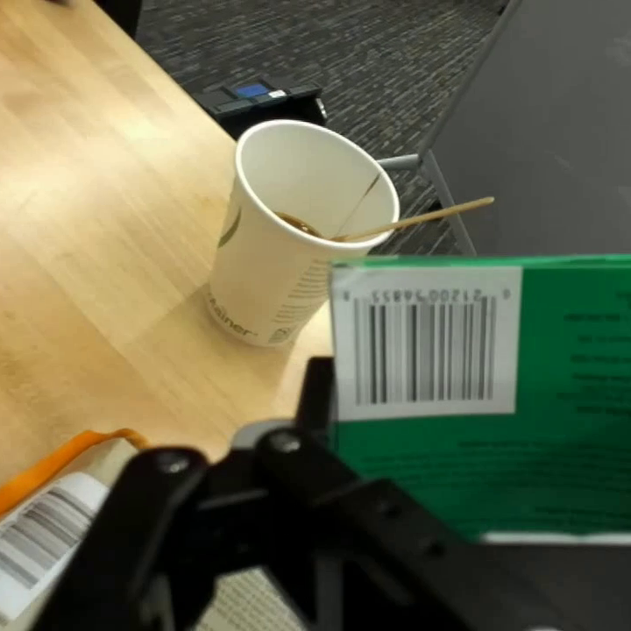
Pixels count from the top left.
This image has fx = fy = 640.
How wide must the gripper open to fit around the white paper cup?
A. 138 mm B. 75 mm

B. 75 mm

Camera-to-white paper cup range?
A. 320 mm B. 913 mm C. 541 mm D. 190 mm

A. 320 mm

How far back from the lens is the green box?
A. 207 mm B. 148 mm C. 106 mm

B. 148 mm

